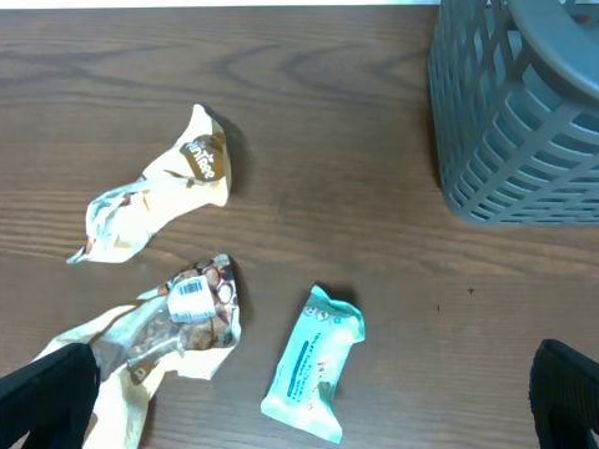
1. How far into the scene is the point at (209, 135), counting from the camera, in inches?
17.1 inches.
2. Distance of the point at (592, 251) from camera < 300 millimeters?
No.
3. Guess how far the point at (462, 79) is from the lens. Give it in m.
0.319 meters.
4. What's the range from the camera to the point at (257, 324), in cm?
40.2 centimeters.
